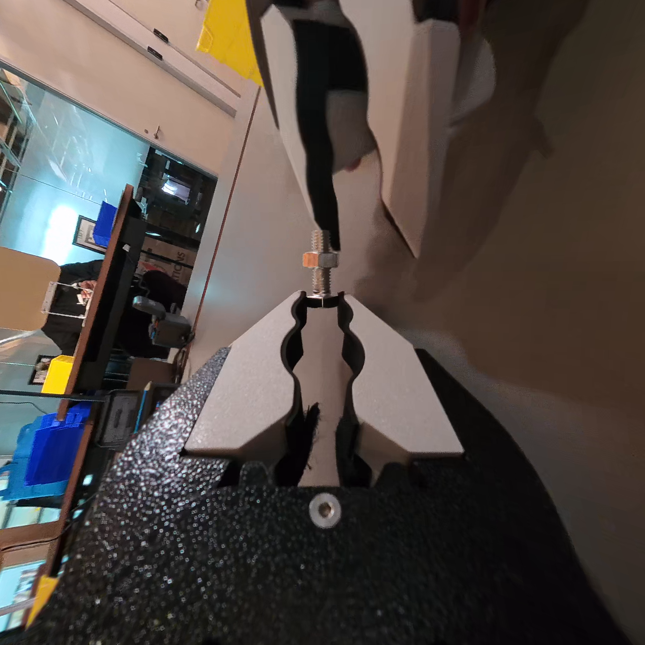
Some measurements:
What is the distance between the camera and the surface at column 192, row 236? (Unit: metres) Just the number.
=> 3.738
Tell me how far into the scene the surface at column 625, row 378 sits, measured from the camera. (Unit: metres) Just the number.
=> 0.070
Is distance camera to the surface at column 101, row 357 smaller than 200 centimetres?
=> Yes.
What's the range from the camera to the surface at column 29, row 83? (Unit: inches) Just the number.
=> 106.6
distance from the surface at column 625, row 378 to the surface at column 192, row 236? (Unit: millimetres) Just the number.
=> 4289
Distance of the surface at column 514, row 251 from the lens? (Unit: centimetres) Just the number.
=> 9.8
